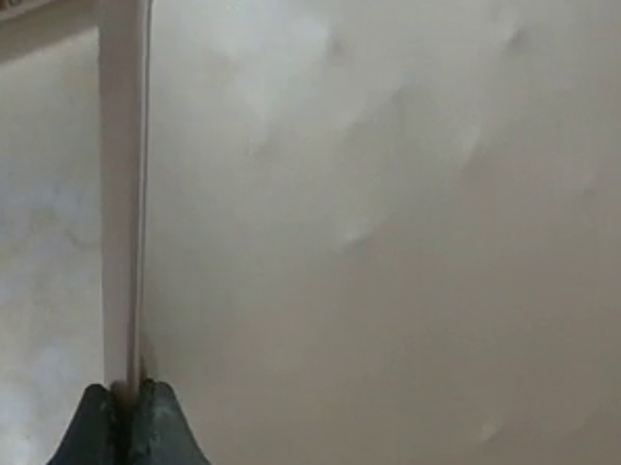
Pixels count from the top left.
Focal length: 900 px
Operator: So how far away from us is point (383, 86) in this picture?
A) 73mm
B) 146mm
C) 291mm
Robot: B) 146mm
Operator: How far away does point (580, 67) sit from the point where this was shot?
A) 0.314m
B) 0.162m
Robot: B) 0.162m
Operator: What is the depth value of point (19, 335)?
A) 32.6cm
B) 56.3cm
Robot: A) 32.6cm
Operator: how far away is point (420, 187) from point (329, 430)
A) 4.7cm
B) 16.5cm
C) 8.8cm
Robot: A) 4.7cm
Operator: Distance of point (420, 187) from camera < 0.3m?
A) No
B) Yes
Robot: B) Yes
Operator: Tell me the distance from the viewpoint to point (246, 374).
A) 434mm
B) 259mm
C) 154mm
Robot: C) 154mm
